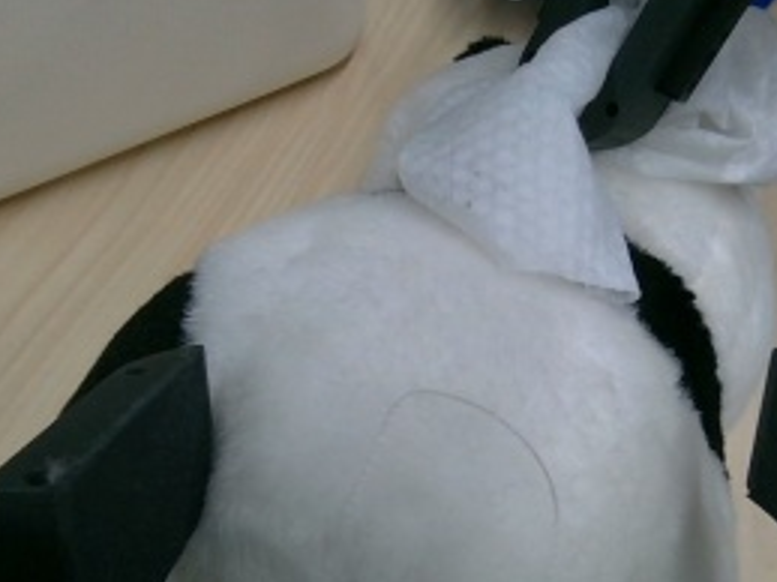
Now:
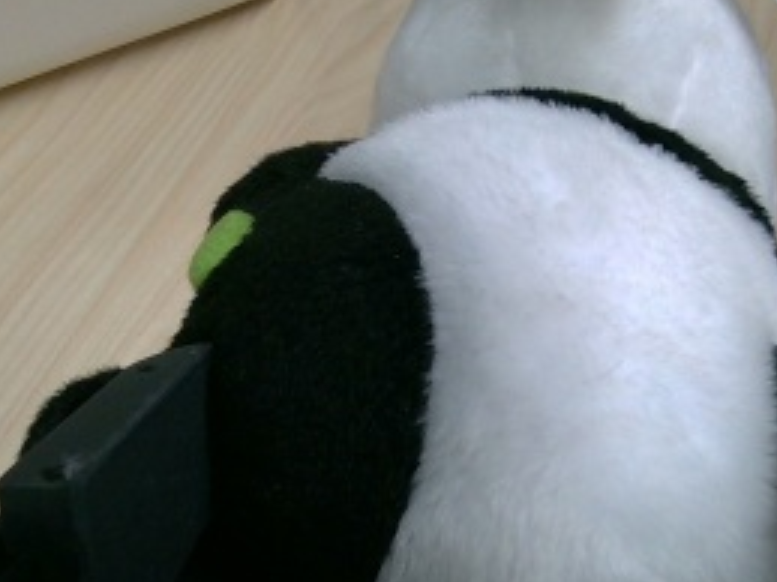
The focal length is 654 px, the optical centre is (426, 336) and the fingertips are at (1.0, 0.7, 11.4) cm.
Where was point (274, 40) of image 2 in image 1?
[345, 113]
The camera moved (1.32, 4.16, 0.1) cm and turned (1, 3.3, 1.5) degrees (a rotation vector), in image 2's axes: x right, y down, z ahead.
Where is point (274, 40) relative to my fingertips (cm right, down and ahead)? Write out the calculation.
Same point in image 1: (345, 113)
Lens distortion: small
With the camera's turn undone = (345, 113) rotated by (-1, -3.3, -1.5) degrees = (301, 126)
Shift in y = 126 − 40 = 86 px
Pixels from centre = 126 − 336 = -210 px
Depth = (focal length × move down − pixels from centre × move ahead) ÷ shift = (654 × 4.16 − (-210) × 0.1) ÷ 86 = (2720.64 − (-21)) ÷ 86 = 2741.64 ÷ 86 = 31.9 cm
Right of the camera ≈ -7.5 cm
Down from the camera ≈ -14.6 cm
Offset = (right, down, depth) − fingertips = (-7.5, -14.6, 31.9) − (1.0, 0.7, 11.4) = (-8.5, -15.3, 20.5) cm
Between the fingers? no
